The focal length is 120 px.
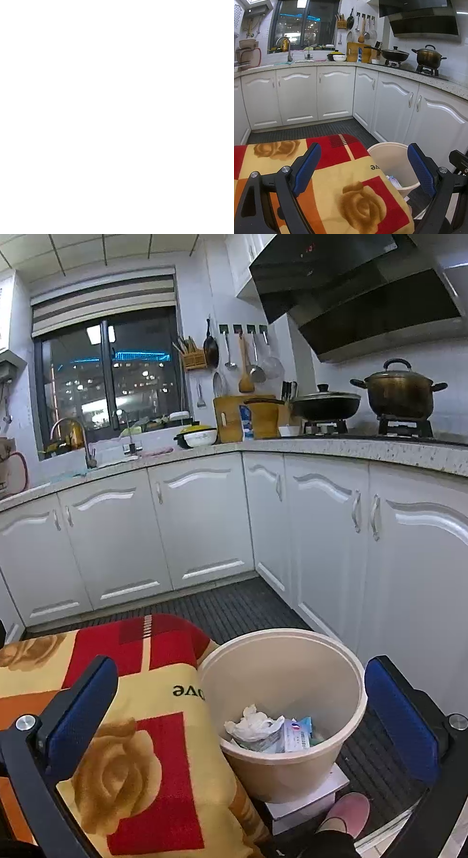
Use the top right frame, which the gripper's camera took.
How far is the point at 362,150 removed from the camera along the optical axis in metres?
0.404

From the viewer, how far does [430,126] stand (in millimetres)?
629

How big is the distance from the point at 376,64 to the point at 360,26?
33.72 inches

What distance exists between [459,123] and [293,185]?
2.314 ft

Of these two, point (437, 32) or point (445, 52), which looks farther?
point (445, 52)

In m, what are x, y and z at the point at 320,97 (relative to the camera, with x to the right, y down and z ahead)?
(-0.363, -0.222, 1.393)

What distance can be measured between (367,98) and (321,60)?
0.878 m

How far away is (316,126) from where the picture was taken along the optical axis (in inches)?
58.20

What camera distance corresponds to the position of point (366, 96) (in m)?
1.292

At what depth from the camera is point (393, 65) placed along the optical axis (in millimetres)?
1000

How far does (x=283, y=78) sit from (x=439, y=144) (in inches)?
57.69

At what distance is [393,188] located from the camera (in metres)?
0.271

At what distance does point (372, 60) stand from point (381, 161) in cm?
132.0

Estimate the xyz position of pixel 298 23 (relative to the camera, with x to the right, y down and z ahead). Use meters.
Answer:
(-0.879, -1.439, 1.375)

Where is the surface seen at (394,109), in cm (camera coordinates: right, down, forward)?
(34.0, -5.6, 92.5)

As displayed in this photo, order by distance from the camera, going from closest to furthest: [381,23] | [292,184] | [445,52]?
[292,184]
[445,52]
[381,23]

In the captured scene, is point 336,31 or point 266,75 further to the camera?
point 336,31

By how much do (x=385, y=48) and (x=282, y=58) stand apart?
1.497 metres

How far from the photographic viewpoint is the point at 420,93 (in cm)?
66.8

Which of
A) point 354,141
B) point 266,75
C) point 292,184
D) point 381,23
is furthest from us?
point 381,23

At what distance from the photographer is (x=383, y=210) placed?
212 mm

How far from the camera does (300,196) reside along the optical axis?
0.232m
